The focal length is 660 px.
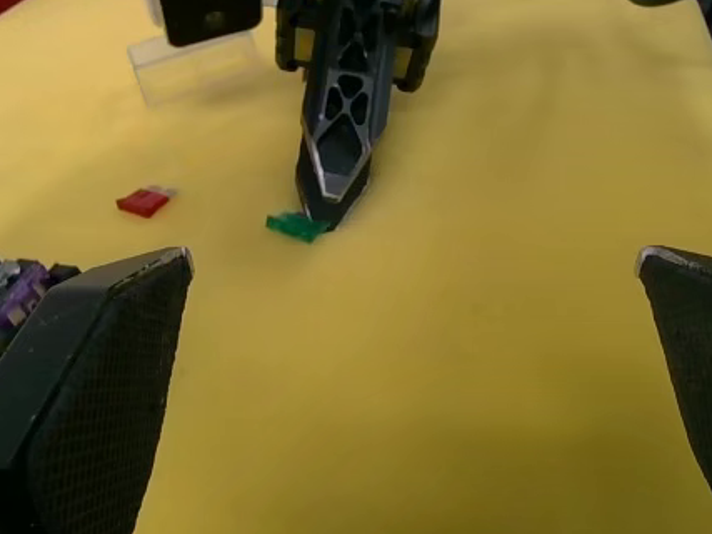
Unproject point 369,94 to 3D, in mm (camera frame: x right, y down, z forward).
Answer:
(4, -62, 232)

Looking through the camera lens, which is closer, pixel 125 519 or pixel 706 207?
pixel 125 519

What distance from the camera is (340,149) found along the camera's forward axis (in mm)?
233

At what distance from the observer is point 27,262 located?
0.195m

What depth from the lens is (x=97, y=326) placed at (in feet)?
0.230

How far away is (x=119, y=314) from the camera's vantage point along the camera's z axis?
74mm

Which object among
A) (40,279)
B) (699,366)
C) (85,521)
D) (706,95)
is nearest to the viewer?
(85,521)

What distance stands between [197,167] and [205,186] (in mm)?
17

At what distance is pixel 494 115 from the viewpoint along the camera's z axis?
0.870ft

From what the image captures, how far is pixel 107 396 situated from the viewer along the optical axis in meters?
0.071

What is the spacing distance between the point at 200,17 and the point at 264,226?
9.0 centimetres

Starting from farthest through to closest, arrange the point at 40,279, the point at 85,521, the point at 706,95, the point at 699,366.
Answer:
the point at 706,95, the point at 40,279, the point at 699,366, the point at 85,521

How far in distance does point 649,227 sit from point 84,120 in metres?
0.281

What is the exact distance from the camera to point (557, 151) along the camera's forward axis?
0.239 m

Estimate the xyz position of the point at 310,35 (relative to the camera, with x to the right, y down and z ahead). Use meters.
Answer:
(-0.018, -0.088, 0.243)

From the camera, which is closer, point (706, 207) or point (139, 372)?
point (139, 372)

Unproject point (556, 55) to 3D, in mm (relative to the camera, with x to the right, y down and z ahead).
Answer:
(92, -98, 298)

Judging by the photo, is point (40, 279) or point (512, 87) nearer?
point (40, 279)

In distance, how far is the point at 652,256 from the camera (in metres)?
0.099

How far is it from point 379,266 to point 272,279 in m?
0.035

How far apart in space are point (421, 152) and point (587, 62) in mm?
99

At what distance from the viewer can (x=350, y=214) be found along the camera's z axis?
9.06 inches
